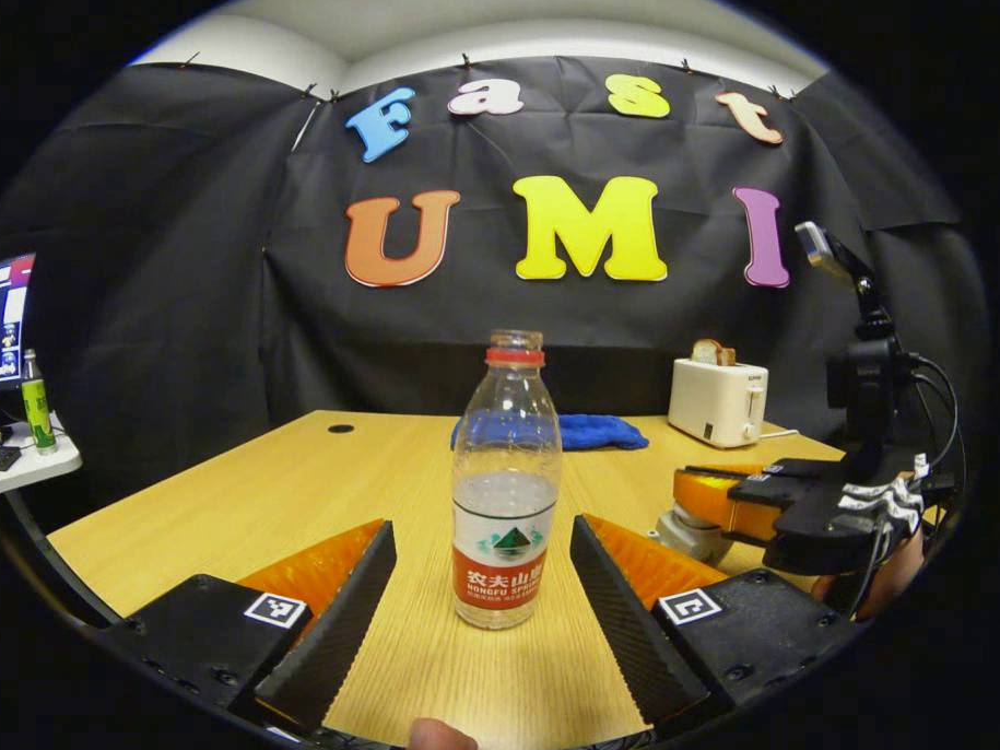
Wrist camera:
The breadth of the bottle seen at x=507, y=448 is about 0.05m.
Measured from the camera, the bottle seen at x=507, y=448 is 0.14m away.
